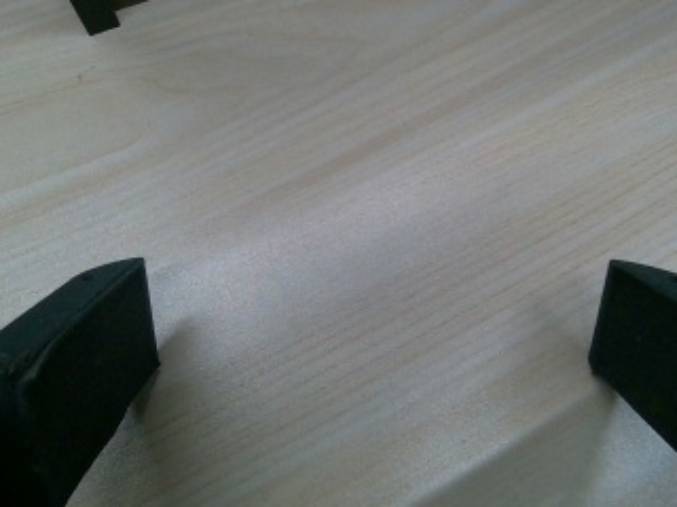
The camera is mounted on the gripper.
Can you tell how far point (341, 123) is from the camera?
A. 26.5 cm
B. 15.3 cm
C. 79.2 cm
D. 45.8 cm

B.

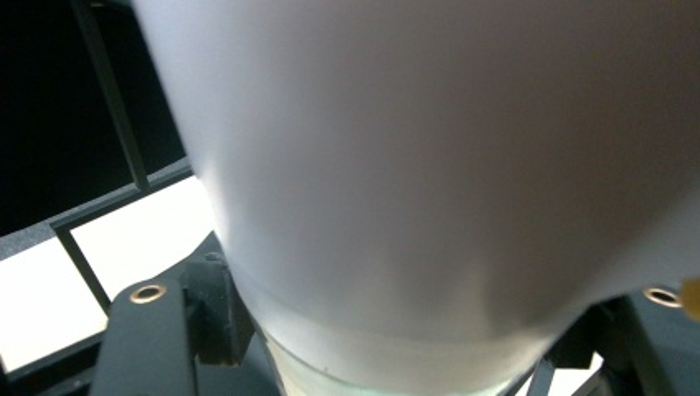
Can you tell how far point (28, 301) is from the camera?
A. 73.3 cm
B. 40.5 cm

B.

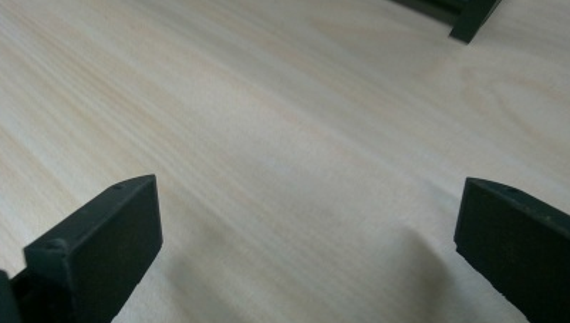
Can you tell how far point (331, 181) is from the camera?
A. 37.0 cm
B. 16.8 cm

B.

